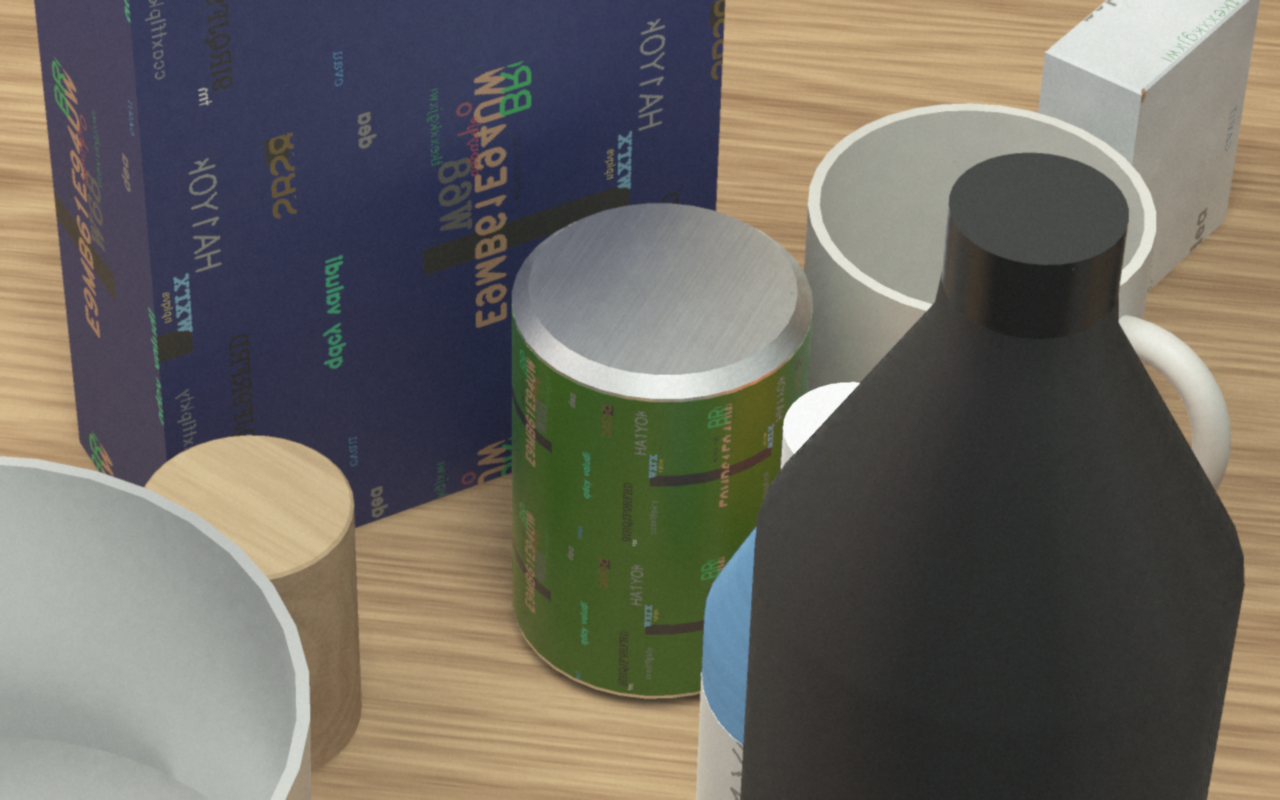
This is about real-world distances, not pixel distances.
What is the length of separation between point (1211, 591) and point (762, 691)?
83 mm

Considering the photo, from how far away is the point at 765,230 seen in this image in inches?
44.05

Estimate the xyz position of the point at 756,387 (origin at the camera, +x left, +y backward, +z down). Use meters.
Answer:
(-0.028, -0.908, -0.003)

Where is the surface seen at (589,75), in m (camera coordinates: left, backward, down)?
(0.013, -0.960, -0.082)

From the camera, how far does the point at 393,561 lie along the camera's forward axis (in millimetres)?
1010

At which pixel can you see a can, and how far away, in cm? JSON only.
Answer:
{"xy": [645, 432], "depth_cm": 90.8}

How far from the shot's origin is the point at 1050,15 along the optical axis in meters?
1.20

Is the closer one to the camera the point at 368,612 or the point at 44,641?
the point at 44,641

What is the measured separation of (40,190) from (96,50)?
224 millimetres

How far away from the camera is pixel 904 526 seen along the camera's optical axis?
64.5cm

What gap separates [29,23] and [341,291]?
0.27m

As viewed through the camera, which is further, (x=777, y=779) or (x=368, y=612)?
(x=368, y=612)

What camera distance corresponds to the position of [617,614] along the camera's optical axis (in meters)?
0.95

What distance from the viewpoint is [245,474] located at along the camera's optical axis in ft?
3.04

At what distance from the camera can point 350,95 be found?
924mm

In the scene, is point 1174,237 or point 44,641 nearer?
point 44,641

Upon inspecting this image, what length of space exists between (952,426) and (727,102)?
537mm

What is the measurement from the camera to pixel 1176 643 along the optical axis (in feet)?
2.15
